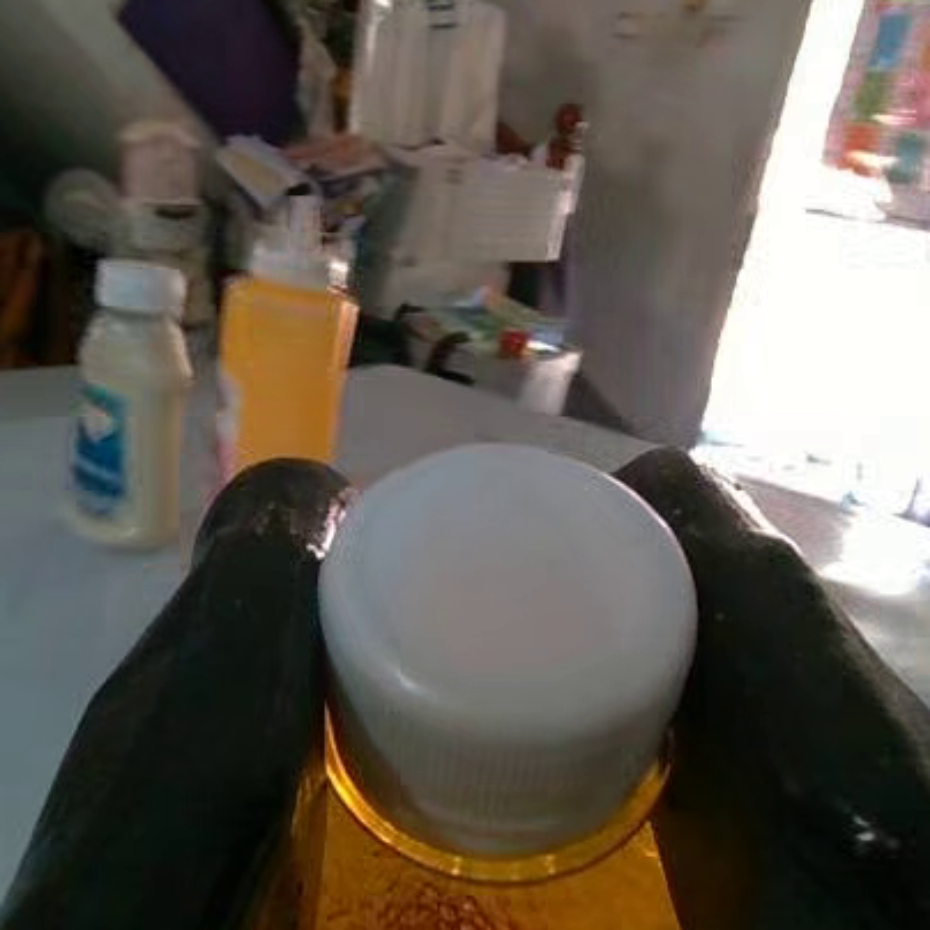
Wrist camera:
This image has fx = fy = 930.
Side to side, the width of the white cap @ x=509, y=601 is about 2.6 centimetres.
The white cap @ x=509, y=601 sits 6.6 centimetres from the camera.
